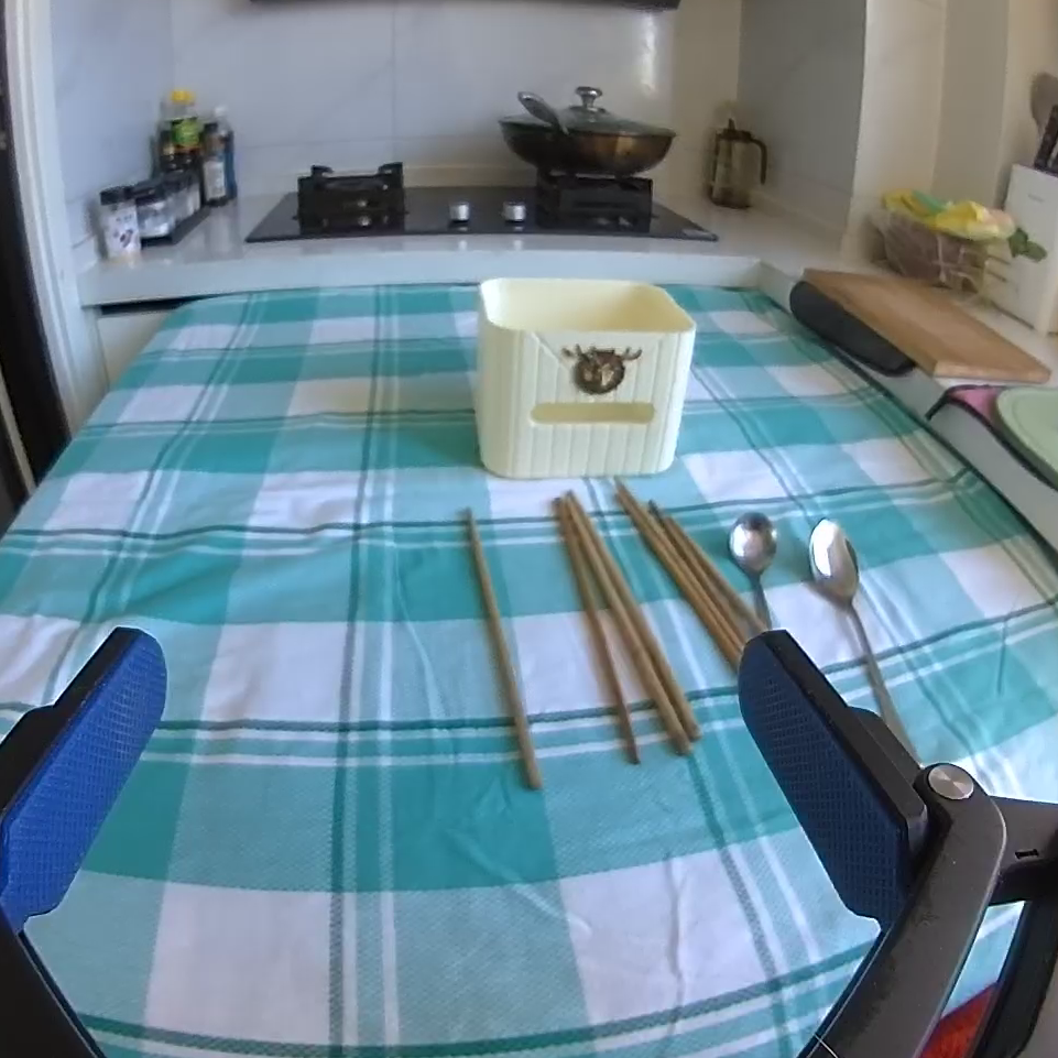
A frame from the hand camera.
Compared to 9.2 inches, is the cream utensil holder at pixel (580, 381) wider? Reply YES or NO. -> NO
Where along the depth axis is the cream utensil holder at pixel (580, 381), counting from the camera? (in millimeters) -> 479 millimeters
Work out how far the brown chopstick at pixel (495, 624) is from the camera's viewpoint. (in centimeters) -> 39.0 centimeters
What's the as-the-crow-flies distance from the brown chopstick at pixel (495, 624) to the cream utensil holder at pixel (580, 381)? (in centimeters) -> 18.7 centimeters
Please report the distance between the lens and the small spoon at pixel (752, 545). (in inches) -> 16.8 inches
